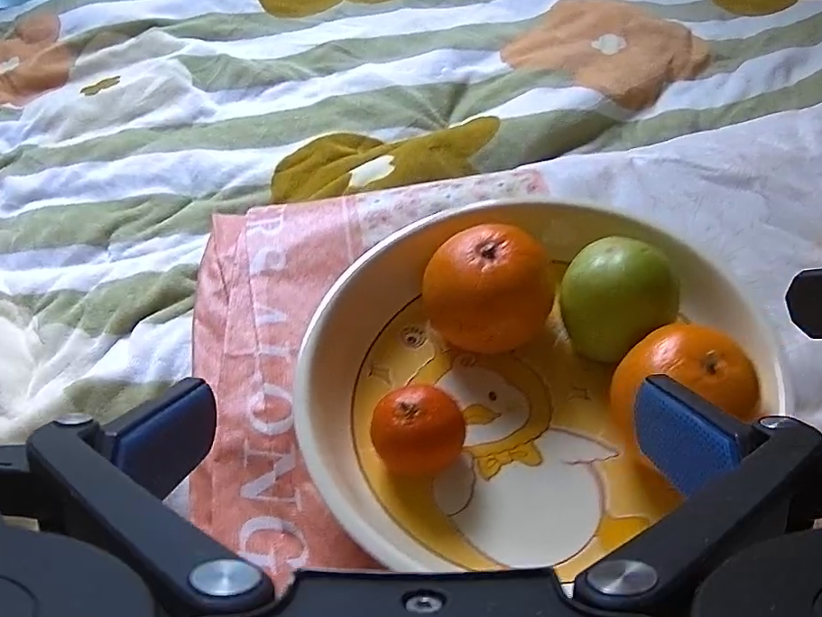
| the flowered quilt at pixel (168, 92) z-depth | 84.2 cm |
| nearer item, the cream bowl vs the small mandarin | the small mandarin |
| distance camera to the green apple | 26.2 cm |
| distance the pink towel at pixel (249, 327) to the flowered quilt | 63.8 cm |
